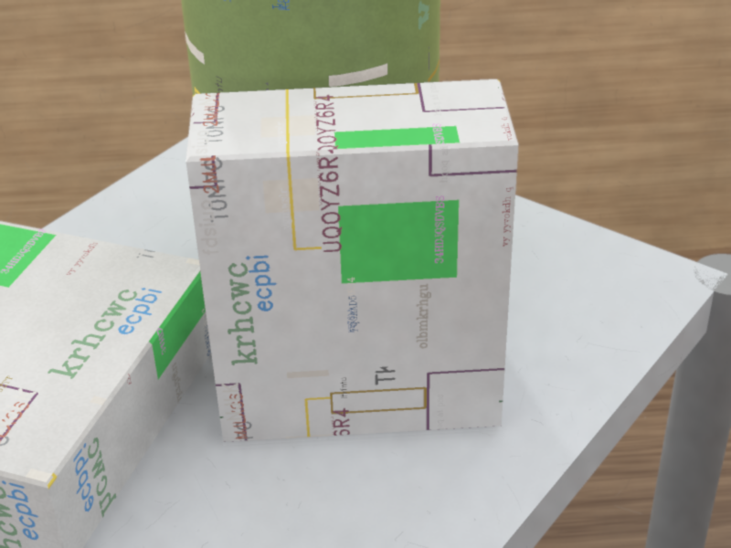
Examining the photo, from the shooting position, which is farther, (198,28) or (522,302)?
(522,302)

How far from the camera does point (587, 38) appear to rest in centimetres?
84.4

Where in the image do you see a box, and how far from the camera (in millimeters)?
[354, 256], 276 millimeters

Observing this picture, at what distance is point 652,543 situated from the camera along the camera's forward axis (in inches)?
16.82

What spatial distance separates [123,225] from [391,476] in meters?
0.135

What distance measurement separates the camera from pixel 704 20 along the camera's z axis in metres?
0.842

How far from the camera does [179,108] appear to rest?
855 mm

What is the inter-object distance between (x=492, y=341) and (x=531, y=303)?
6.0cm

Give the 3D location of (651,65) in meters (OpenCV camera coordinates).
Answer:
(0.199, -0.145, 0.860)

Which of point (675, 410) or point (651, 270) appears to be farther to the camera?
point (675, 410)

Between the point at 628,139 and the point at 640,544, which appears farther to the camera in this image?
the point at 628,139

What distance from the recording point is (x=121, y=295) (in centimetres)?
31.3

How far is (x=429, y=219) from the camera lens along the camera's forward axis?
10.69 inches

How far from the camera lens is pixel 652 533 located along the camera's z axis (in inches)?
16.75

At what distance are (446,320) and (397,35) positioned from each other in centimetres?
6.9

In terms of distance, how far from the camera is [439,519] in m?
0.289

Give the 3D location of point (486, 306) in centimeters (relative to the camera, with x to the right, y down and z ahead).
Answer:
(2.8, 0.8, 28.8)

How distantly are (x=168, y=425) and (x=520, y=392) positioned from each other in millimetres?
91
